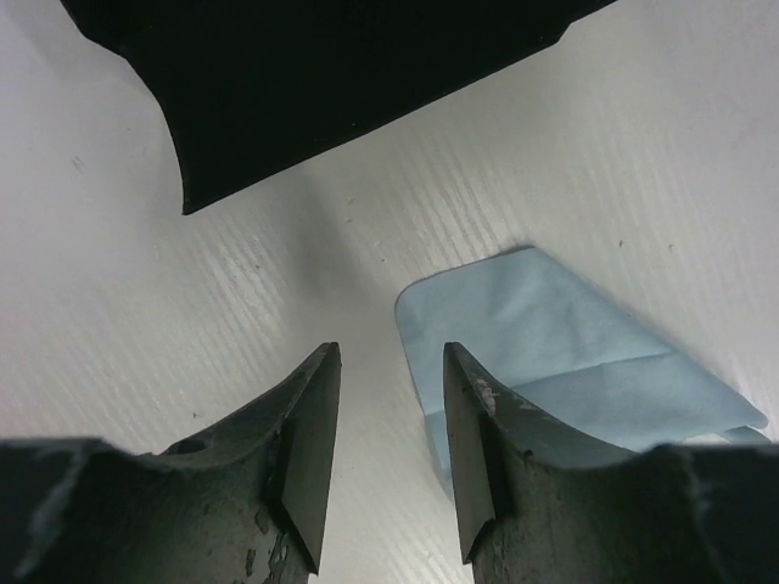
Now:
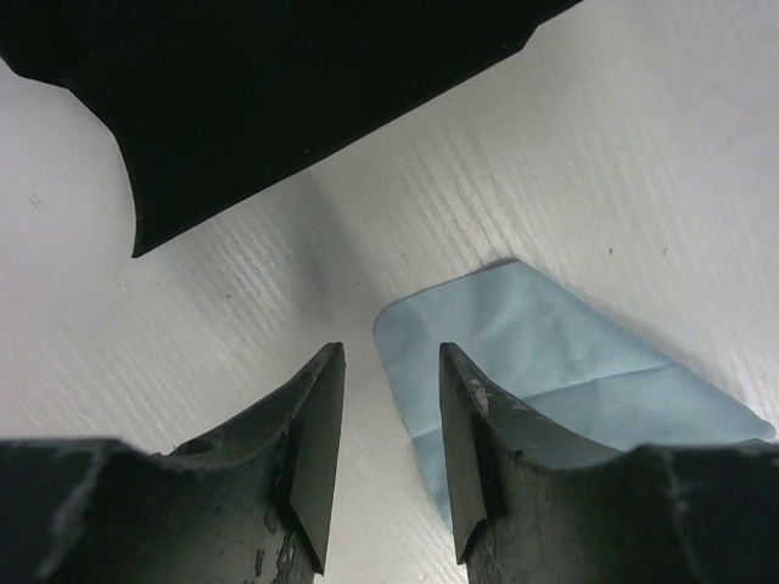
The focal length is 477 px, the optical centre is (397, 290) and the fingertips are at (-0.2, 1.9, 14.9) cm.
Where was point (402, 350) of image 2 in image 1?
[421, 327]
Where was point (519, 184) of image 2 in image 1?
[539, 175]
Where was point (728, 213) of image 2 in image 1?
[730, 213]
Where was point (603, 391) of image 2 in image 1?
[609, 375]
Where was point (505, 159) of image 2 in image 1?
[528, 152]
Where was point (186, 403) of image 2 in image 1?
[210, 370]
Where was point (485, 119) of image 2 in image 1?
[510, 113]
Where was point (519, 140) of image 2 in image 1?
[541, 134]
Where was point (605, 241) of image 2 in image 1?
[616, 233]
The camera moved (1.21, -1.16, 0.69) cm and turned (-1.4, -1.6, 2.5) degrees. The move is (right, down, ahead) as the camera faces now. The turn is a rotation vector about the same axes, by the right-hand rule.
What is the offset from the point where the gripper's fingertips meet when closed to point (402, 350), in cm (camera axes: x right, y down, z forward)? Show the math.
Match in image 1: (421, 327)
Lens distortion: small
With the camera's turn undone = (421, 327) rotated by (1.4, 1.6, -2.5) degrees = (436, 314)
Disparity in y = 314 - 350 = -36 px
Pixels from centre = 314 - 290 = 24 px
Depth = (focal length * move down - pixels from centre * move ahead) / disparity = (477 * (-1.16) - 24 * 0.69) / (-36) = (-553.32 - 16.56) / (-36) = -569.88 / (-36) = 15.8 cm
Right of the camera = (x - centre x) * depth / focal length = (402 - 397) * 15.8 / 477 = 0.2 cm
Down from the camera = (y - centre y) * depth / focal length = (350 - 290) * 15.8 / 477 = 2.0 cm
From the fingertips = (right, down, depth) - fingertips = (0.2, 2.0, 15.8) - (-0.2, 1.9, 14.9) = (0.4, 0.1, 0.9) cm
Between the fingers? maybe
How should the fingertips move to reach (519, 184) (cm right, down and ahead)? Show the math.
Match in image 1: (539, 175)
Lens distortion: small
With the camera's turn undone = (539, 175) rotated by (1.4, 1.6, -2.5) degrees = (549, 155)
Disparity in x = 549 - 519 = 30 px
Pixels from centre = 549 - 397 = 152 px
Depth = (focal length * move right - pixels from centre * move ahead) / disparity = (477 * 1.21 - 152 * 0.69) / 30 = (577.17 - 104.88) / 30 = 472.29 / 30 = 15.7 cm
Right of the camera = (x - centre x) * depth / focal length = (519 - 397) * 15.7 / 477 = 4.0 cm
Down from the camera = (y - centre y) * depth / focal length = (184 - 290) * 15.7 / 477 = -3.5 cm
From the fingertips = (right, down, depth) - fingertips = (4.0, -3.5, 15.7) - (-0.2, 1.9, 14.9) = (4.2, -5.4, 0.8) cm
Between the fingers? no
